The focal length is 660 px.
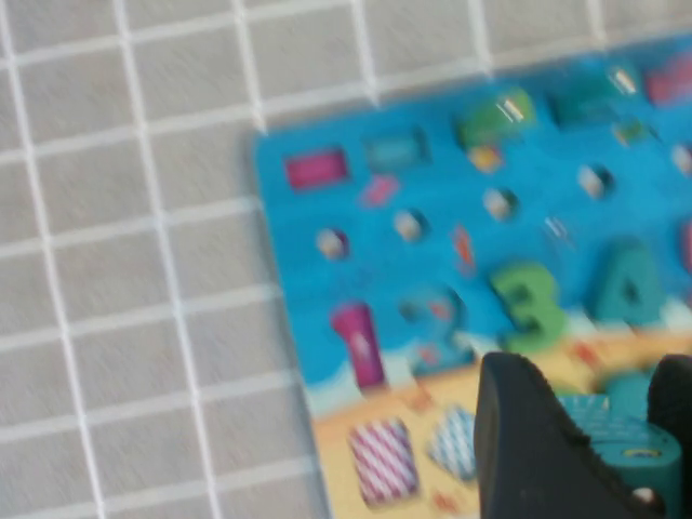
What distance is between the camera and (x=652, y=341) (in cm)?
26.9

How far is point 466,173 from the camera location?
0.272 metres

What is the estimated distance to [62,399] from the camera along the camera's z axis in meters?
0.280

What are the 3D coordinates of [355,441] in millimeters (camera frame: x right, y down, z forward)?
(3, 73, 273)

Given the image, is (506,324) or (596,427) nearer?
(596,427)

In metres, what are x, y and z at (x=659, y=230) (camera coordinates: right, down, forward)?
(0.127, -0.015, 0.271)

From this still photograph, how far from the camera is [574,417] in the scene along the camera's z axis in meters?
0.119

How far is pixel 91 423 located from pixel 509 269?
186 mm

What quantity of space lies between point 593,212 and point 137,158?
0.191 metres

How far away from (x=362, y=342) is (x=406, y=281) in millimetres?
31

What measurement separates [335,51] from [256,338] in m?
0.126

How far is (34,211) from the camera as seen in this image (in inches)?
11.01

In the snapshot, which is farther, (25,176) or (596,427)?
(25,176)

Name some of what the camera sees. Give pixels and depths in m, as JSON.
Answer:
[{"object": "board", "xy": [433, 196], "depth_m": 0.272}]

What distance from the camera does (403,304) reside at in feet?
0.894

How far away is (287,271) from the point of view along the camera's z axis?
273 mm

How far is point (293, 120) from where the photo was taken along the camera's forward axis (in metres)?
0.277
